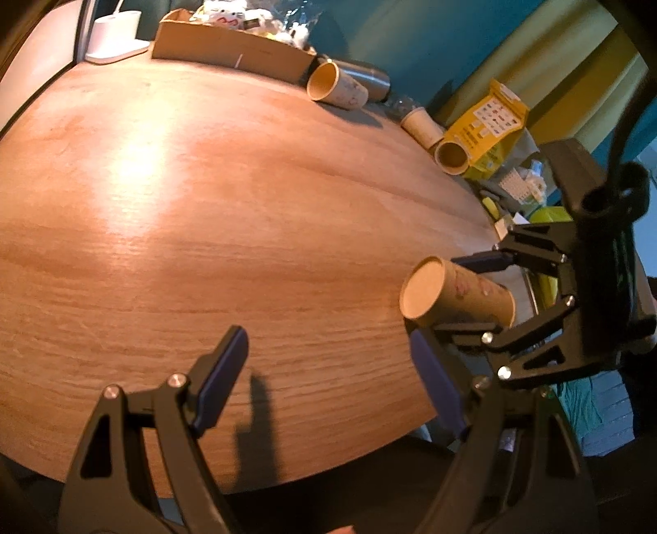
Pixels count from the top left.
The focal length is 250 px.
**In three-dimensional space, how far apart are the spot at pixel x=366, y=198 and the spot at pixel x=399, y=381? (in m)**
roughly 0.185 metres

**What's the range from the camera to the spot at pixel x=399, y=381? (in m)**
roughly 0.172 metres

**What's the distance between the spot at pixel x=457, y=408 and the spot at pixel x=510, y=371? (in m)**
roughly 0.069 metres

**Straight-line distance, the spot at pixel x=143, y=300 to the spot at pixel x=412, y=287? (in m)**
roughly 0.190 metres

